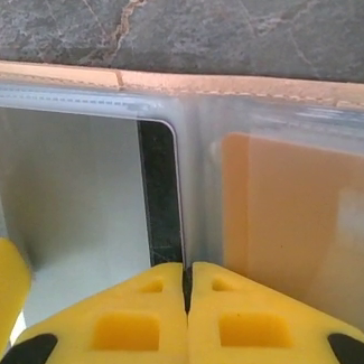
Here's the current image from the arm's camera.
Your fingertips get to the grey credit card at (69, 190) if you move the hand 1.2 inches left, 0.3 inches up and 0.9 inches forward.
